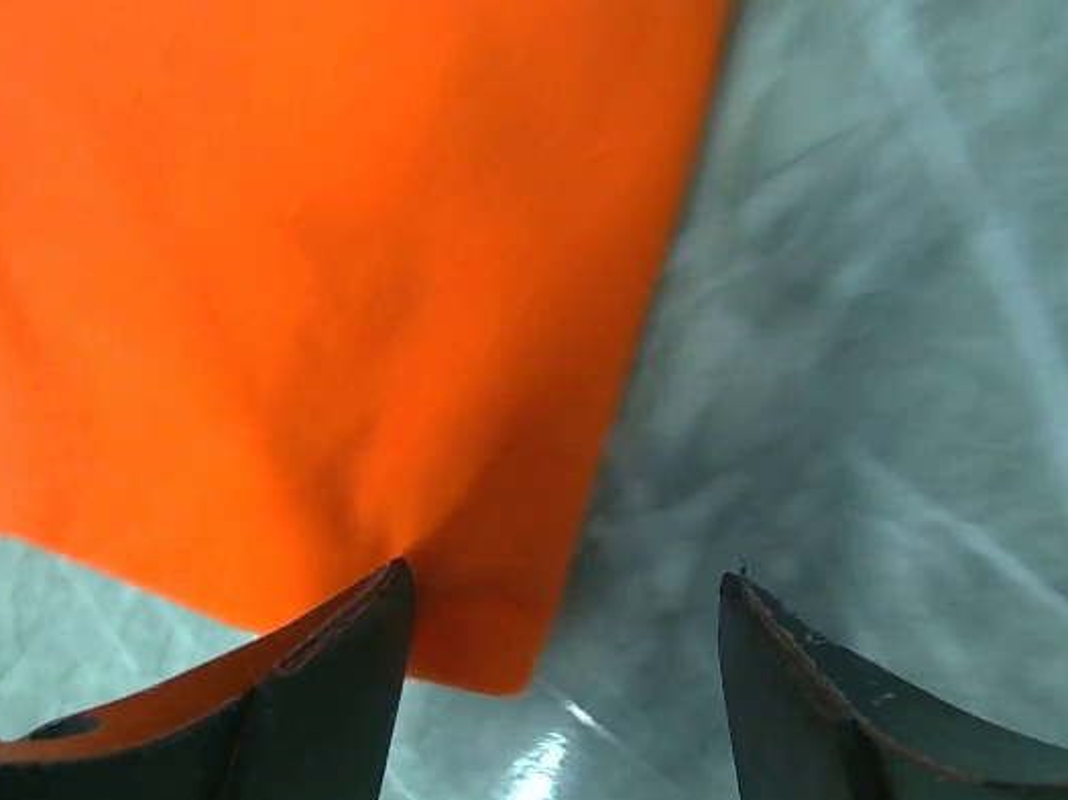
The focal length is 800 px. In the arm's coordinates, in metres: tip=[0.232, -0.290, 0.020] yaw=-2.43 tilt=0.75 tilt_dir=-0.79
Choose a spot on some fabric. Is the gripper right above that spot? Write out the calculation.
Fabric: pixel (302, 269)
Where the gripper would land: (568, 576)
Gap right in the picture ≈ -0.050 m
Gap up in the picture ≈ 0.059 m
Picture right, in the arm's axes = (cos(yaw), sin(yaw)) = (cos(-2.43), sin(-2.43)) = (-0.757, -0.653)
Picture up, in the arm's axes = (-sin(yaw), cos(yaw)) = (0.653, -0.757)
Move = gap right × picture right + gap up × picture up = -0.050 × (-0.757, -0.653) + 0.059 × (0.653, -0.757) = (0.076, -0.012) m
Goal = tip + move = (0.232, -0.290) + (0.076, -0.012) = (0.308, -0.302) m
Length of the move = √(0.076² + (-0.012)²) = 0.077 m
Lined up (within 0.02 m)? 0.077 ≥ 0.02, so no
